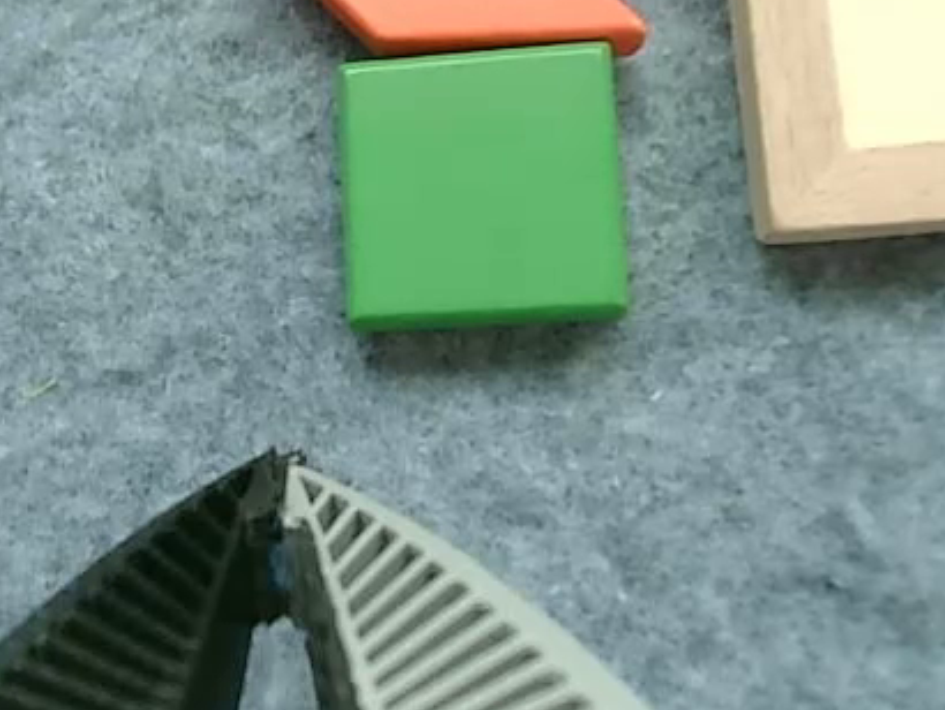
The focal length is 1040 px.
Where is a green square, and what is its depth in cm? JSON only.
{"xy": [482, 180], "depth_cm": 13.0}
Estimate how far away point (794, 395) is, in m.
0.13
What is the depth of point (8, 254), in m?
0.15
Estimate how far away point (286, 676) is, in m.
0.14
